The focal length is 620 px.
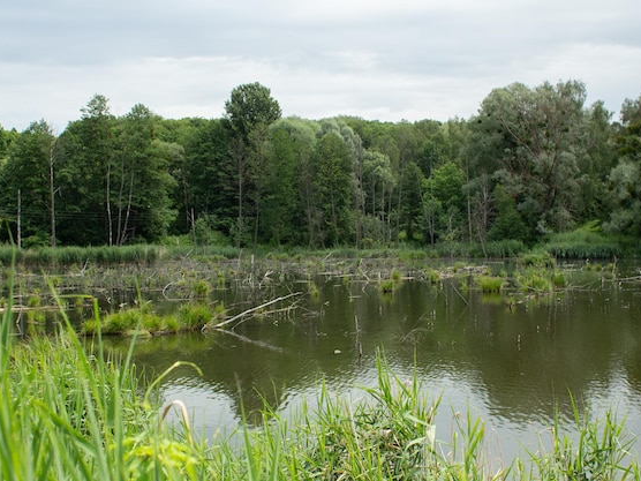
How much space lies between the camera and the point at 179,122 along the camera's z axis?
6594cm

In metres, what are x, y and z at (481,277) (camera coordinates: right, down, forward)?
(5.43, 1.25, 20.86)

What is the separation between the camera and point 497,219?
126 ft

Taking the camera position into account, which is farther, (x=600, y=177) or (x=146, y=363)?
(x=600, y=177)

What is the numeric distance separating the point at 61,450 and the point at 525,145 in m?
40.5

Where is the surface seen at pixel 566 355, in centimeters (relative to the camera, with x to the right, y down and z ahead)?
(447, 209, 1118)

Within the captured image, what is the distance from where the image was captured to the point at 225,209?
47.6 metres

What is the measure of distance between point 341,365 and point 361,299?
28.8ft

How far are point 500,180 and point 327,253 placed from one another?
1210 centimetres

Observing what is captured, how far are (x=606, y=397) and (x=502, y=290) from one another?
11380mm

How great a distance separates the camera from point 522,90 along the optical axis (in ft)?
132

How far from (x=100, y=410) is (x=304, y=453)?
8.19 ft

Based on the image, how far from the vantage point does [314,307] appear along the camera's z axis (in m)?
17.9

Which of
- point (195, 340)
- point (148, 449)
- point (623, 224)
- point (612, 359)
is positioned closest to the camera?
point (148, 449)

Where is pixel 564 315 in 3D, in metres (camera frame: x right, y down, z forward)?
(5.99, 1.84, 15.14)

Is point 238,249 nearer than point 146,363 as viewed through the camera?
No

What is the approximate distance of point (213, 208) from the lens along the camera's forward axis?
162 feet

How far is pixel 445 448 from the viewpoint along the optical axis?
6742 millimetres

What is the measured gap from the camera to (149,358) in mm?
11800

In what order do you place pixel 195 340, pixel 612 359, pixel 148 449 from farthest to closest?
pixel 195 340 → pixel 612 359 → pixel 148 449

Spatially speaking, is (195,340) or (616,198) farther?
(616,198)

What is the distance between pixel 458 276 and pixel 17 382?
22065 mm

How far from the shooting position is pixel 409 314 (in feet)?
53.1
